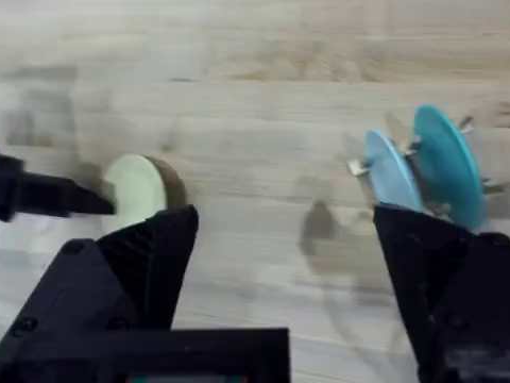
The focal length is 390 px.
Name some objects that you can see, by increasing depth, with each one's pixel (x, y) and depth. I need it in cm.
1. light blue plate: [444, 160], 33.9 cm
2. light blue plate: [392, 181], 35.2 cm

